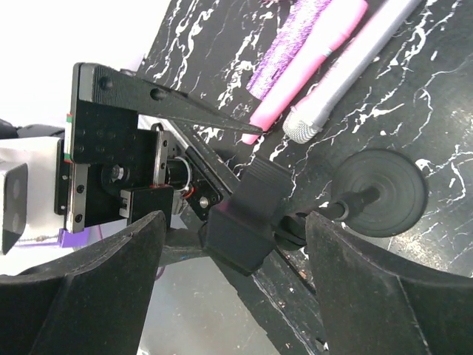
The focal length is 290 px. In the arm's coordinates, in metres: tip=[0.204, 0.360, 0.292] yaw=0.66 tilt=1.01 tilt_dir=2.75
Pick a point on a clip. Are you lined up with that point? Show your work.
Clip: at (251, 215)
Where the gripper would land if lowered straight down: (239, 217)
Offset right in the picture ≈ 0.006 m
Offset up in the picture ≈ 0.001 m
Picture right, in the arm's axes = (cos(yaw), sin(yaw)) = (cos(0.66), sin(0.66)) = (0.790, 0.613)
Picture up, in the arm's axes = (-sin(yaw), cos(yaw)) = (-0.613, 0.790)
Move = offset right × picture right + offset up × picture up = 0.006 × (0.790, 0.613) + 0.001 × (-0.613, 0.790) = (0.004, 0.004) m
Goal = tip + move = (0.204, 0.360) + (0.004, 0.004) = (0.208, 0.364) m
Length of the move = √(0.004² + 0.004²) = 0.006 m
Lined up (within 0.02 m)? 0.006 < 0.02, so yes
